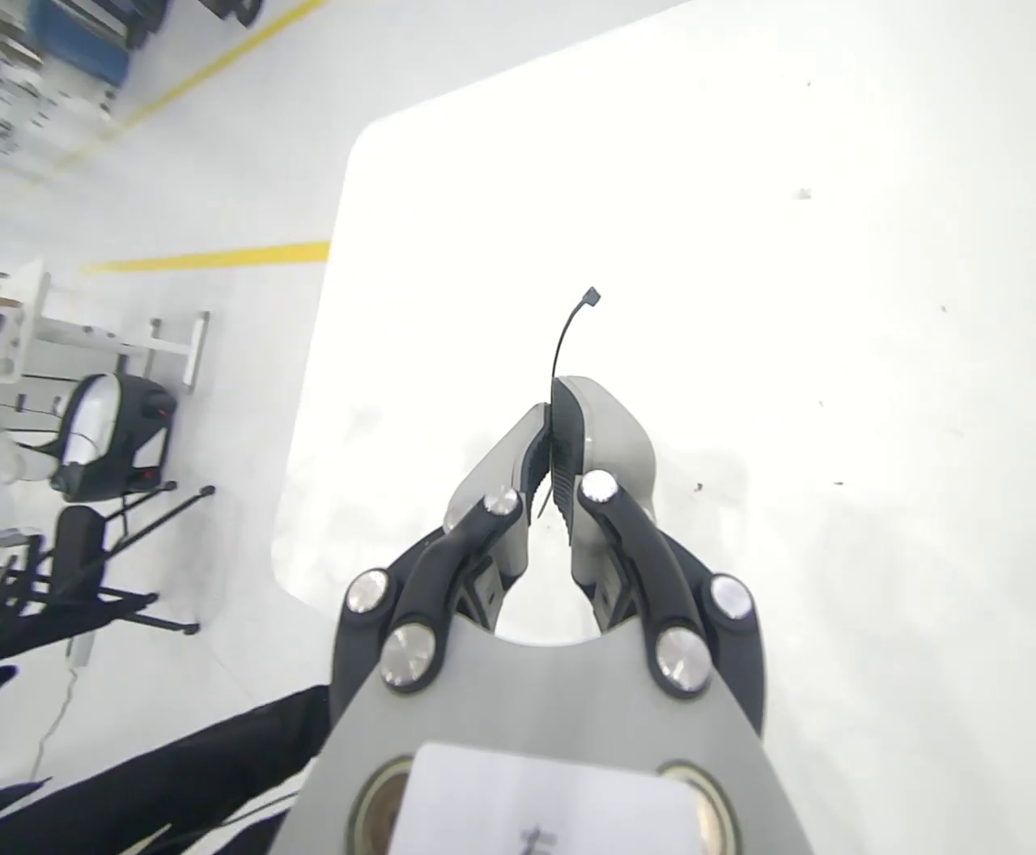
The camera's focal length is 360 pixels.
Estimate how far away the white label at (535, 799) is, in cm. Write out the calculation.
Physical size ≈ 3.6 cm
Edges: (404, 799), (693, 799)
Apparent size = 693 - 404 = 289 px
Depth = focal length × physical size / apparent size = 360 × 3.6 / 289 = 4.5 cm
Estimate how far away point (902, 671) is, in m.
0.188
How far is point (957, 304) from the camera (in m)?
0.197
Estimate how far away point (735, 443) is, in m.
0.237
